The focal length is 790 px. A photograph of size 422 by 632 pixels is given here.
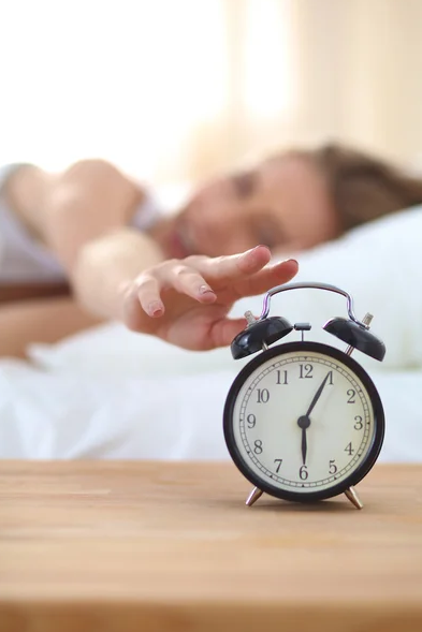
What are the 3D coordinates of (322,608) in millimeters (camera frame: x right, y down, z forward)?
(67, 177, 475)

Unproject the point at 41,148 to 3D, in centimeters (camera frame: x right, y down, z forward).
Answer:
(-72, -71, 331)

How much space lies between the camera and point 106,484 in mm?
773

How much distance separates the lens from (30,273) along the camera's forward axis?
2134 millimetres

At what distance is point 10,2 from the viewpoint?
328 centimetres

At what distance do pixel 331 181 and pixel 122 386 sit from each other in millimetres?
894

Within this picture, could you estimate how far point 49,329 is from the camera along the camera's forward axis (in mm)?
1795

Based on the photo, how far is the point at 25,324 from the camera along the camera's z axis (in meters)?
1.75

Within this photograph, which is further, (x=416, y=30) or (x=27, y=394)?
(x=416, y=30)

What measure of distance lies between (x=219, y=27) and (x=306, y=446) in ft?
10.1

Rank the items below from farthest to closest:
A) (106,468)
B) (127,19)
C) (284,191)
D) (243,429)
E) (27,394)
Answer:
(127,19) → (284,191) → (27,394) → (106,468) → (243,429)

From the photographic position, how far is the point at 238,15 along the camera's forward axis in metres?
3.44

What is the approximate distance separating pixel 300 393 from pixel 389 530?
0.14 meters

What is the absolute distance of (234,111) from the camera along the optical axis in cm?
348

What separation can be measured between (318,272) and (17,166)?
108 centimetres

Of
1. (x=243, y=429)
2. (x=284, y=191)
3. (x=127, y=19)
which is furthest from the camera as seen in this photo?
(x=127, y=19)

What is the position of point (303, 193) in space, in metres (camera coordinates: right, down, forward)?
(0.21, -0.28, 1.81)

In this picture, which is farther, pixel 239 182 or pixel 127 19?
pixel 127 19

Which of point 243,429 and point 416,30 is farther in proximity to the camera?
point 416,30

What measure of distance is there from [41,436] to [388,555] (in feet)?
1.91

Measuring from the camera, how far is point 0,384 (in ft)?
3.79

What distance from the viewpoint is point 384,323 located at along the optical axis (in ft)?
3.97

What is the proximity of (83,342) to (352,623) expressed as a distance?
40.8 inches
